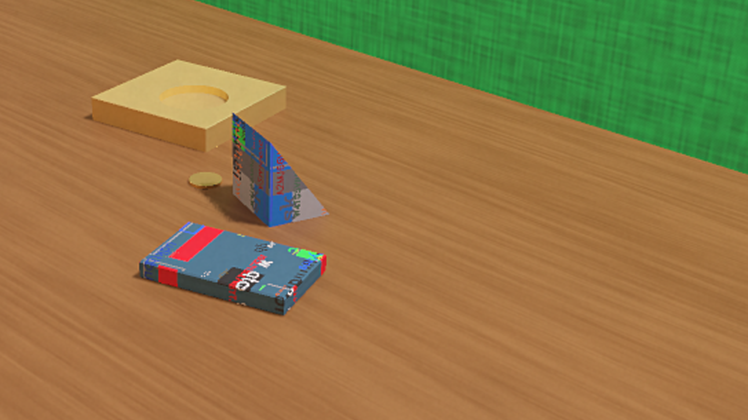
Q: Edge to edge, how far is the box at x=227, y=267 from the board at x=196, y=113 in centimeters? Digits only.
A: 10.5
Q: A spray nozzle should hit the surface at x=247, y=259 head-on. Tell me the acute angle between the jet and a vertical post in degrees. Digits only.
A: 0
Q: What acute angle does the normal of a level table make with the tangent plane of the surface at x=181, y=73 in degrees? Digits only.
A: 90
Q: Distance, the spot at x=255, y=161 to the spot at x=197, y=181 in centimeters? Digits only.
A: 5.5
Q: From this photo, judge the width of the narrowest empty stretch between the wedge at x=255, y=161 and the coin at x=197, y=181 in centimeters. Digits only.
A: 1.1
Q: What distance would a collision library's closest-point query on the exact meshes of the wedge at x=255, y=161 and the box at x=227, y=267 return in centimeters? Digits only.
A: 2.8
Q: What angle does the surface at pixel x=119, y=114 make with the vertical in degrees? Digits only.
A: 0
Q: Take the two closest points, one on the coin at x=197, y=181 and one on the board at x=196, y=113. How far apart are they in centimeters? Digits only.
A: 3.1
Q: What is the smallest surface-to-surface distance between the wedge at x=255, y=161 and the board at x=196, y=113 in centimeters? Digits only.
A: 5.5
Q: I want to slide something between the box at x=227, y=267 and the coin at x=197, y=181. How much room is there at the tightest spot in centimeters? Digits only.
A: 5.6
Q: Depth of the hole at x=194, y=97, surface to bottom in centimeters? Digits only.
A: 0.5
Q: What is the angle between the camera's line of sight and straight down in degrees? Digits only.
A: 64
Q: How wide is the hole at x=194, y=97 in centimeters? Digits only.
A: 4.2
